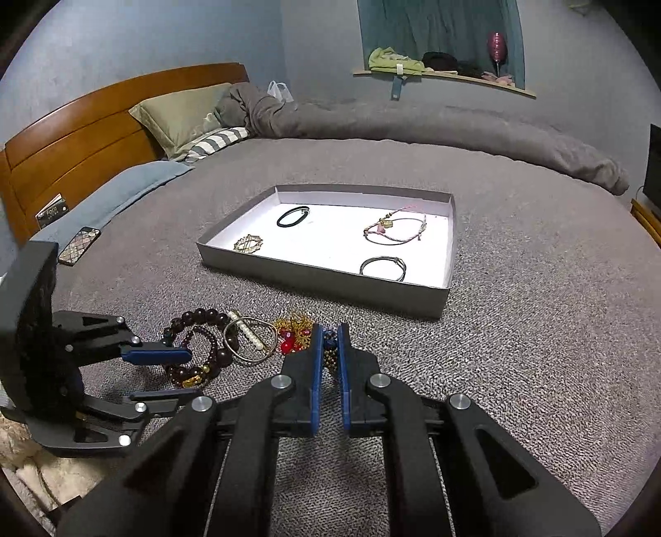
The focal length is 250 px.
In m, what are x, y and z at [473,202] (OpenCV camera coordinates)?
(0.242, -0.114, 0.361)

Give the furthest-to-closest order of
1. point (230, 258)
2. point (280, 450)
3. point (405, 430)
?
point (230, 258) → point (280, 450) → point (405, 430)

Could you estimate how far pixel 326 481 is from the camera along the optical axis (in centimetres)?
11.5

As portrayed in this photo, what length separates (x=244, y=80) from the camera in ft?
4.499

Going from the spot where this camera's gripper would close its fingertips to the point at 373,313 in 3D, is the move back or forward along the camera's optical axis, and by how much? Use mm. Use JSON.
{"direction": "forward", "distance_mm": 81}

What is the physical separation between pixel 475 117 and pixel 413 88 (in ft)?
4.750

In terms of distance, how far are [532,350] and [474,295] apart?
0.256ft

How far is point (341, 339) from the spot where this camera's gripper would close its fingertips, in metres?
0.023

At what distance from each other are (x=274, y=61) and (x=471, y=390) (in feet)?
8.207

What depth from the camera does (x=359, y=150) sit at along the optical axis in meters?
0.658

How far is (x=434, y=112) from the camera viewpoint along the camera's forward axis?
669 mm

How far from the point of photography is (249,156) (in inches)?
30.22

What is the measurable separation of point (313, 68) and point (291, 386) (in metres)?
2.572

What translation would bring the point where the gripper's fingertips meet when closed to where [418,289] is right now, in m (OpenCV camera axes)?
(0.067, -0.023, 0.053)

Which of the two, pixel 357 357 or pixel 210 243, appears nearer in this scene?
pixel 357 357

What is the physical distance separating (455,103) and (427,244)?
2.079 meters

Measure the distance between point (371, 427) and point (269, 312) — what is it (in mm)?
176

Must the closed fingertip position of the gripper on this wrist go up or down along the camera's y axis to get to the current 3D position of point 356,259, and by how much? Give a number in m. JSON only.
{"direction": "up", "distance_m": 0.049}

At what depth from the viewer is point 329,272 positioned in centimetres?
21.0

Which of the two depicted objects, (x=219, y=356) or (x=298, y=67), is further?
(x=298, y=67)

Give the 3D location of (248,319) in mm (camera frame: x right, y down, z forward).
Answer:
(-72, 45, 224)

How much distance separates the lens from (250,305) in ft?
0.779

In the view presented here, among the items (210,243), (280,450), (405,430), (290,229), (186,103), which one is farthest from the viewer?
(186,103)

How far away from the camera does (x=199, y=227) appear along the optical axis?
0.398m

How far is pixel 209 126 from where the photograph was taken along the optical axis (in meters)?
0.984

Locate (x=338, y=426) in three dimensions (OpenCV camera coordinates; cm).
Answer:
(0.7, 9.8, 13.9)

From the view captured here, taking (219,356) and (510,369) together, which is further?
(219,356)
